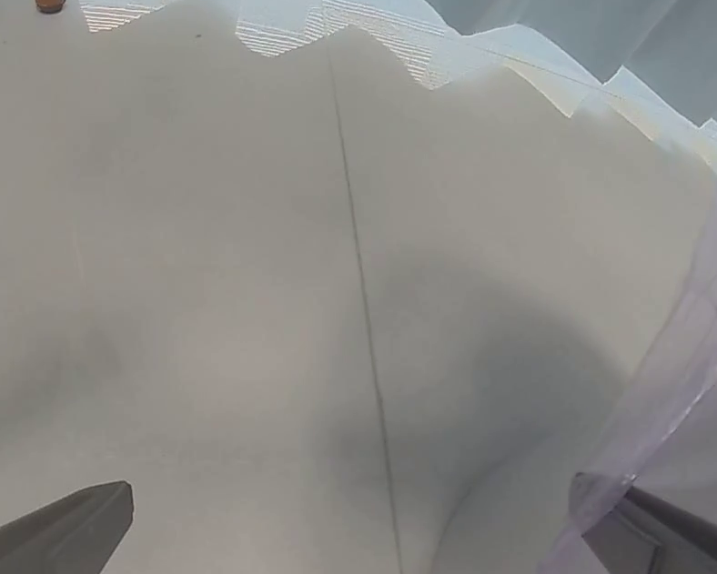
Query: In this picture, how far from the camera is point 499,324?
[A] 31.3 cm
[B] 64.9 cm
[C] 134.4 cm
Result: A
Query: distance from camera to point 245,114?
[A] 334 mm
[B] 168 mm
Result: A
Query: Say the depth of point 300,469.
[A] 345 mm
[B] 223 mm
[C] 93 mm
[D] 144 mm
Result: B
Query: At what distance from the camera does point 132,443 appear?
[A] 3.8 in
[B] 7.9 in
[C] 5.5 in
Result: B
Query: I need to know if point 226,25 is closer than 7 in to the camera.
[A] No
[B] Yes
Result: A
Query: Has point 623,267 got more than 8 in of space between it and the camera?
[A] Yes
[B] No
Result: A
